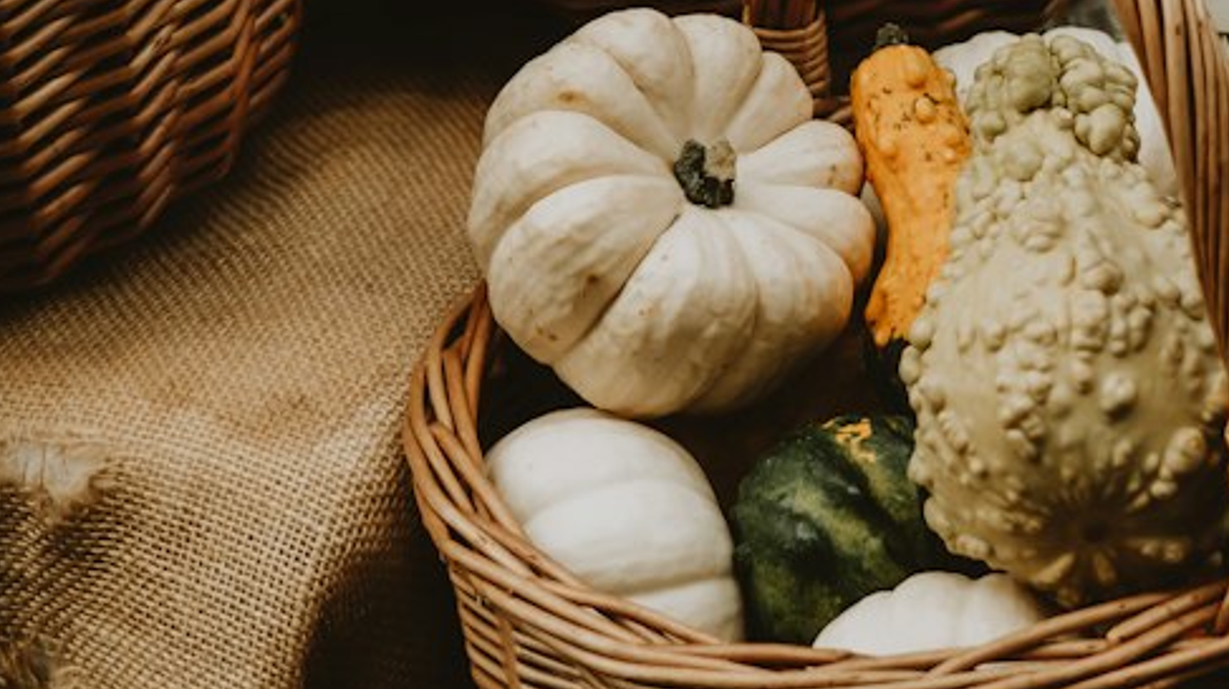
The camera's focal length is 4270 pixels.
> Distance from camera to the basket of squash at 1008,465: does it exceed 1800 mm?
No.
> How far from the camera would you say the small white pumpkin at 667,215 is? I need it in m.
1.267
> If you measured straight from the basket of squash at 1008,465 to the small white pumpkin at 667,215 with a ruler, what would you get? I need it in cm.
15.1
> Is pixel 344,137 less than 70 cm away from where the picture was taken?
No.
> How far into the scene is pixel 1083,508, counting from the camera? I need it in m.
1.163
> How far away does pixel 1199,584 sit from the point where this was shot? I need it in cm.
117.5
